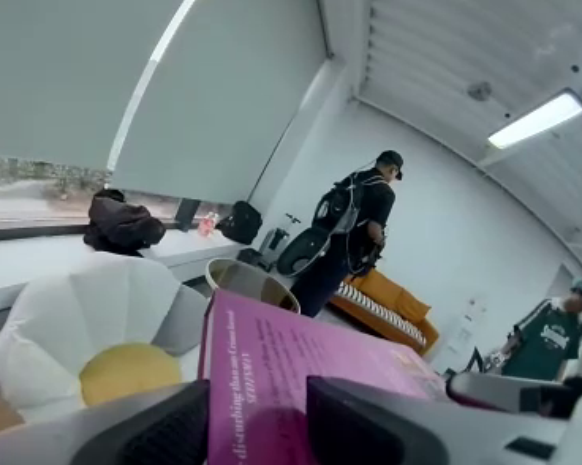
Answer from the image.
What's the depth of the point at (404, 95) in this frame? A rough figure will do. Depth: 2.9 m.
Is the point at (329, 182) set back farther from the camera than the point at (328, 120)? Yep
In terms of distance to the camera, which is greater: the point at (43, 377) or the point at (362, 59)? The point at (362, 59), it's more distant.
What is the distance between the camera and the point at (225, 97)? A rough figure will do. 1.3 m from the camera.
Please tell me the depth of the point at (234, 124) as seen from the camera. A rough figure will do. 1.6 m.
